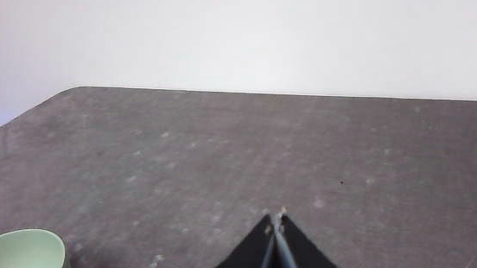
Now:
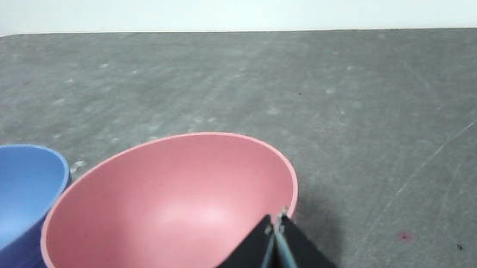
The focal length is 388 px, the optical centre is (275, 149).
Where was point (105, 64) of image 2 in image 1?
[166, 133]
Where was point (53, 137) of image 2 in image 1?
[132, 224]
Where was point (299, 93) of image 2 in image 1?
[341, 182]
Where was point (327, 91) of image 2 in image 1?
[368, 180]
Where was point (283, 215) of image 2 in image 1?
on the gripper
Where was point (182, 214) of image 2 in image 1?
out of view
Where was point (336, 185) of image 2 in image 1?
out of view
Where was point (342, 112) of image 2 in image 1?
[381, 210]
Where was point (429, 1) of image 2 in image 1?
[464, 76]
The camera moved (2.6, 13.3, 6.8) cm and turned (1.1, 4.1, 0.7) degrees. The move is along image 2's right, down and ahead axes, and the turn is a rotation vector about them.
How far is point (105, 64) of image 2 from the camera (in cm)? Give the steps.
In image 1: (166, 133)
Lens distortion: small
Without the rotation = (166, 133) rotated by (-1.1, -4.1, -0.7) degrees = (135, 142)
Shift in y = 142 - 64 = 78 px
Pixels from centre = 142 - 149 = -7 px
Depth = (focal length * move down - pixels from centre * move ahead) / shift = (388 * 13.3 - (-7) * 6.8) / 78 = (5160.4 - (-47.6)) / 78 = 5208 / 78 = 66.8 cm
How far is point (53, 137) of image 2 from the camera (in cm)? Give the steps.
In image 1: (132, 224)
Lens distortion: small
Without the rotation = (132, 224) rotated by (-1.1, -4.1, -0.7) degrees = (100, 236)
Shift in y = 236 - 137 = 99 px
Pixels from centre = 236 - 149 = 87 px
Depth = (focal length * move down - pixels from centre * move ahead) / shift = (388 * 13.3 - 87 * 6.8) / 99 = (5160.4 - 591.6) / 99 = 4568.8 / 99 = 46.1 cm
